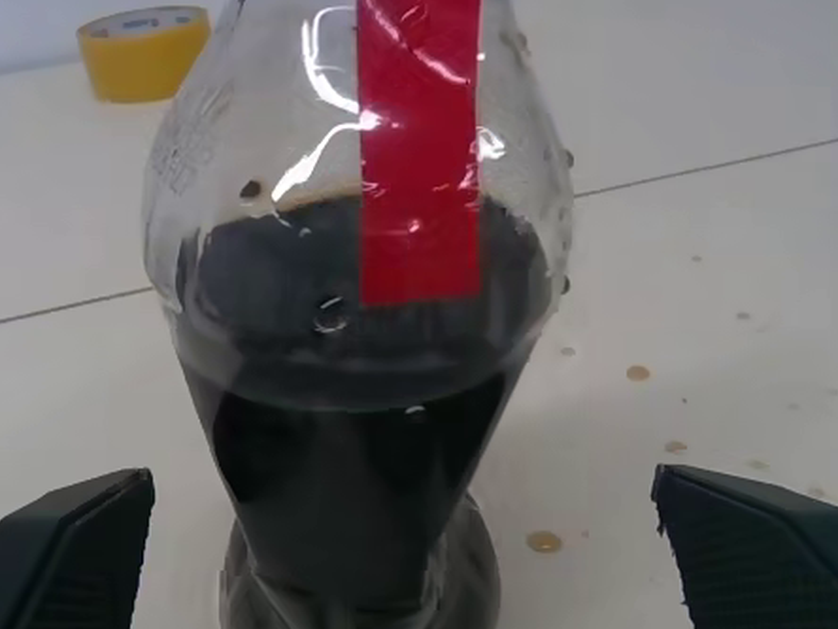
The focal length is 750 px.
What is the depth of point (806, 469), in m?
0.181
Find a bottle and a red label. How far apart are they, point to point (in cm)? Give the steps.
Bottle: pixel (344, 382), depth ≈ 7.6 cm
Red label: pixel (416, 118), depth ≈ 7.1 cm
Offset across the image ≈ 2.6 cm
Depth offset = 7.6 − 7.1 = 0.5 cm
Straight-line distance = √(offset across the image² + depth offset²) = √(2.6² + 0.5²) = 2.6 cm
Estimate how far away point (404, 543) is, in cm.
9.5
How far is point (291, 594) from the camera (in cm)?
10.8
